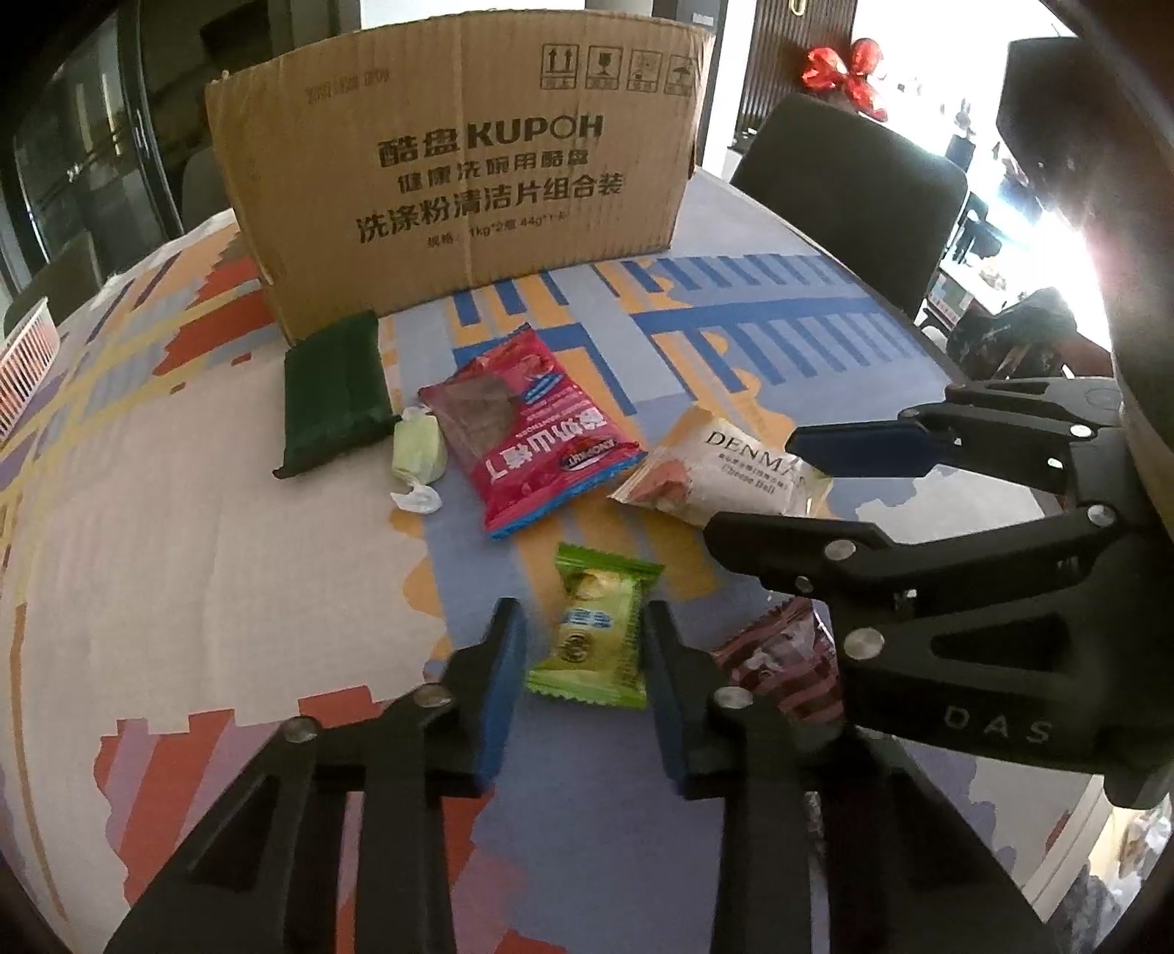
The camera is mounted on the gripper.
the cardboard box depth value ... 6 inches
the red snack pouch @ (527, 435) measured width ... 2 inches
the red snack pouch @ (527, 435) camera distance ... 6 inches
